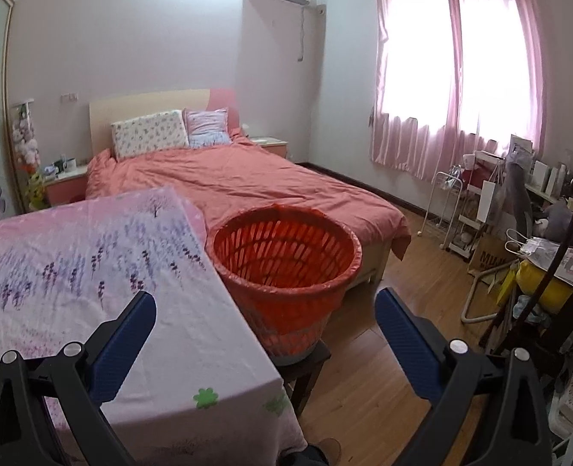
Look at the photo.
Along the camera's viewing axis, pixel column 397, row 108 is 2.23 metres out.
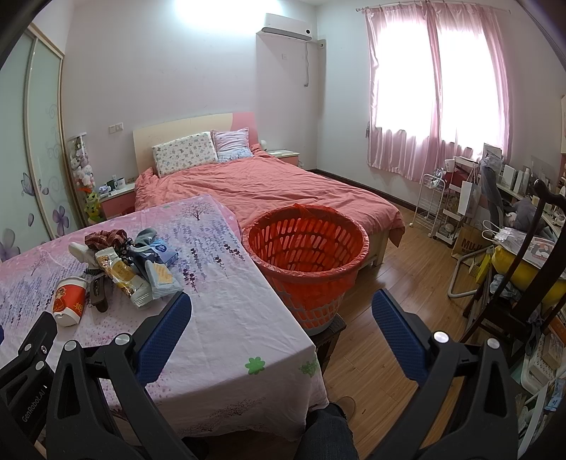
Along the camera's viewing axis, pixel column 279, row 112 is 2.69 metres out.
